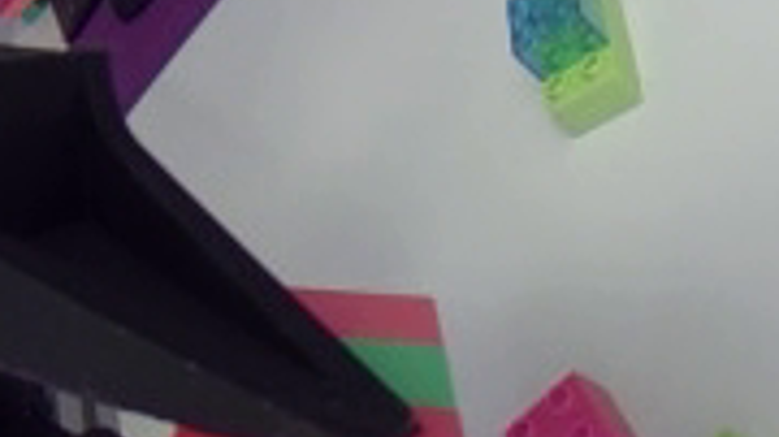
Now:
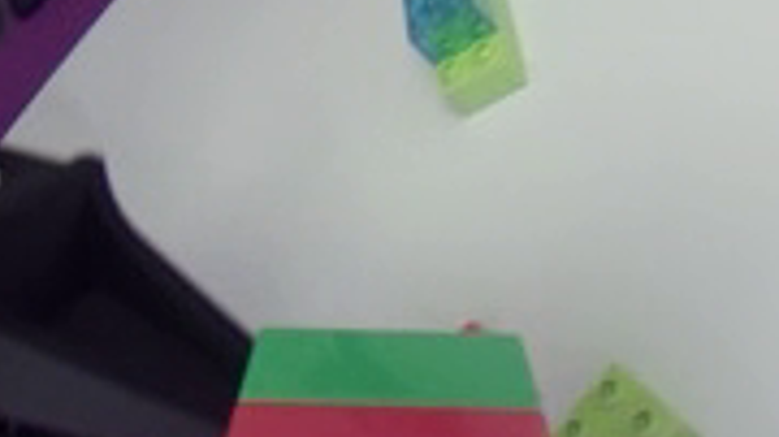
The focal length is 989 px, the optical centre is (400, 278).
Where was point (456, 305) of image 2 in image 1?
[563, 344]
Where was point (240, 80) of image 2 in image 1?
[341, 90]
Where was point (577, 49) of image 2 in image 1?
[695, 64]
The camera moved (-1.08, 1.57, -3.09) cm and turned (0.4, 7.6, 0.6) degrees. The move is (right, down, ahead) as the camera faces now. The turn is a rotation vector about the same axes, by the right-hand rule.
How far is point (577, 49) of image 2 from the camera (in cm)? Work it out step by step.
Match in image 1: (695, 64)
Lens distortion: too large to triangulate
Depth: about 38.4 cm
